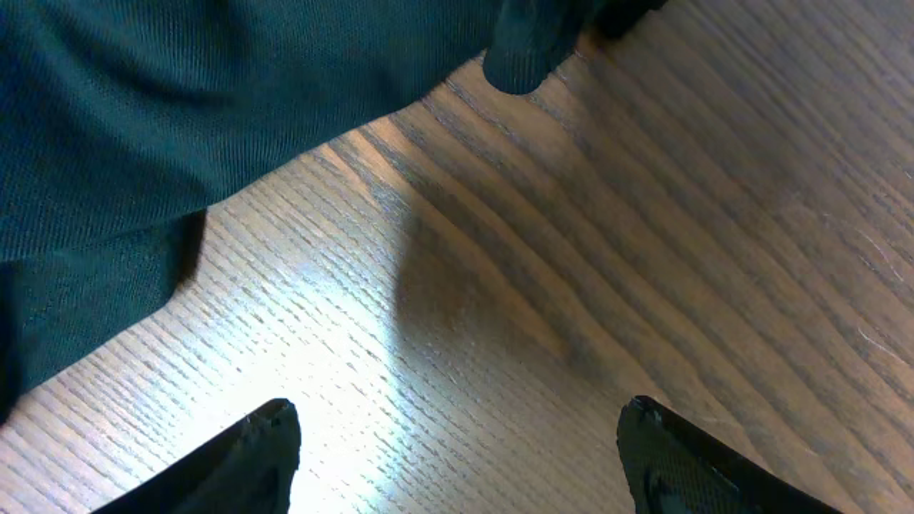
State the gripper-frame displacement from the fingertips to the black garment at (169,94).

Move the gripper 7.5 cm left, 5.8 cm up and 5.5 cm forward.

